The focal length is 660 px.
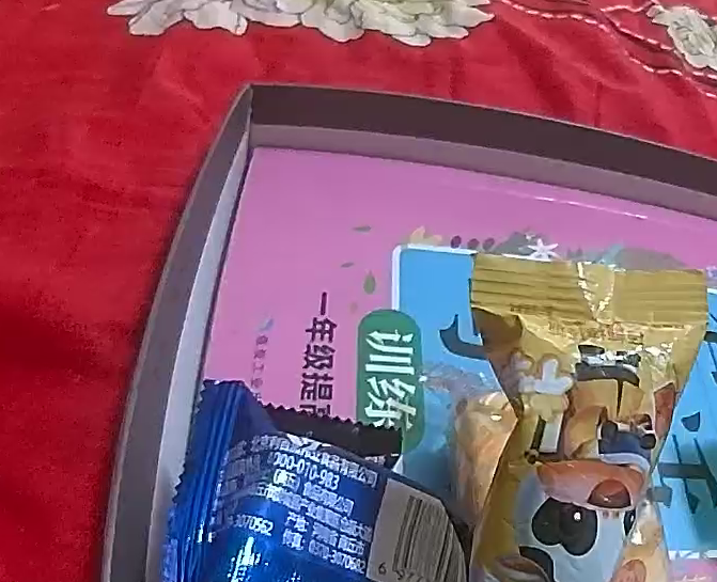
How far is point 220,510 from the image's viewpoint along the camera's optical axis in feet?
0.388

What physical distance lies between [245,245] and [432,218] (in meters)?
0.069

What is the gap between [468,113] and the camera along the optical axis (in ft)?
0.827

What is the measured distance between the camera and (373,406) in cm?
18.8

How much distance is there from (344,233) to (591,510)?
16.3 cm

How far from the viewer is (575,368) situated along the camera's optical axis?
8.9cm

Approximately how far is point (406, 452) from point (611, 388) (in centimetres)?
9.9

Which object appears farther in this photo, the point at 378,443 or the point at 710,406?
the point at 710,406

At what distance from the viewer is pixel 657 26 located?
386 mm

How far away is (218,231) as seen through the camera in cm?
21.9

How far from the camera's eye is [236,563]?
111 mm

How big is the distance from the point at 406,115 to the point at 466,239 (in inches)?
2.24

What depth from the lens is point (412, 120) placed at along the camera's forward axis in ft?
0.835

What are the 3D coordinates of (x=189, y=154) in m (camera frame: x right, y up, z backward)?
(-0.067, 0.055, -0.249)

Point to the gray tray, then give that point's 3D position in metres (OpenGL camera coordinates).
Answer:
(169, 407), at (-0.050, -0.028, -0.167)

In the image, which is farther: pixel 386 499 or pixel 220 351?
pixel 220 351

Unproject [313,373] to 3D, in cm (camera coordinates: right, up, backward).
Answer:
(-1.3, -2.4, -19.4)

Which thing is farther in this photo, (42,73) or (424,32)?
(424,32)

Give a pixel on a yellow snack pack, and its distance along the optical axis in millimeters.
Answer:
(575, 471), 84 millimeters
